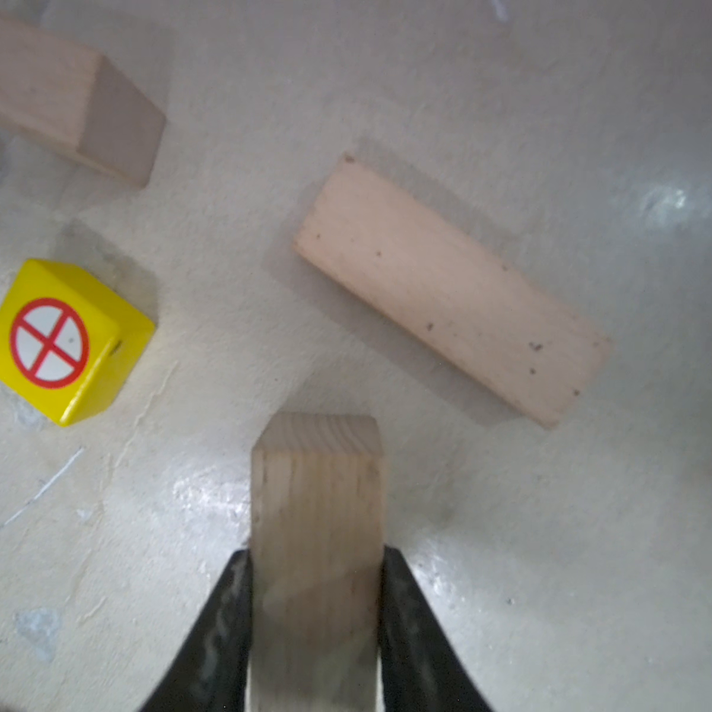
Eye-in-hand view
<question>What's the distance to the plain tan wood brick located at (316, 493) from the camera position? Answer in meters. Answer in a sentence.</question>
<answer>It's roughly 0.085 m from the lens.</answer>
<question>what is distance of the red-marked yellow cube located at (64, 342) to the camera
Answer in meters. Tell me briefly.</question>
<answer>Close to 0.098 m.</answer>
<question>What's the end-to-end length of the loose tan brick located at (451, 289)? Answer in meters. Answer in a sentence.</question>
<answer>My estimate is 0.074 m.</answer>
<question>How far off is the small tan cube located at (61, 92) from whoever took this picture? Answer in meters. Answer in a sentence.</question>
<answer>I'd say 0.081 m.</answer>
